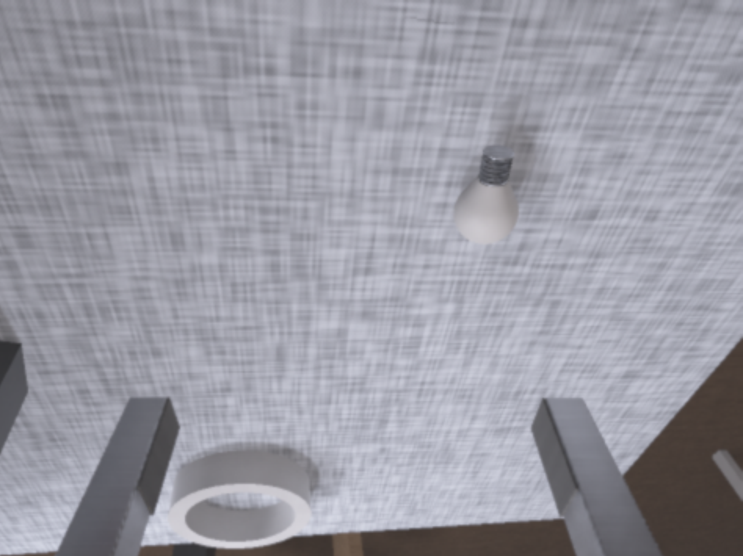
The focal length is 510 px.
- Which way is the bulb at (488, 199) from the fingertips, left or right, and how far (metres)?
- Roughly 0.053 metres right for the bulb at (488, 199).
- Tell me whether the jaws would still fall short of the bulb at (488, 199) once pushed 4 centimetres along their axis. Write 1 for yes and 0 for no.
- 1
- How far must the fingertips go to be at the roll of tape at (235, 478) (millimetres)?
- Estimated at 233 millimetres.
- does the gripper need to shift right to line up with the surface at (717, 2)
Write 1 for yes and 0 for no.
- 1
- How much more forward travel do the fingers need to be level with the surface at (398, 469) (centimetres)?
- 13.1 centimetres.
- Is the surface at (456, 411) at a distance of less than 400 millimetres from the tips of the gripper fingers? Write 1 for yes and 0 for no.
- 1
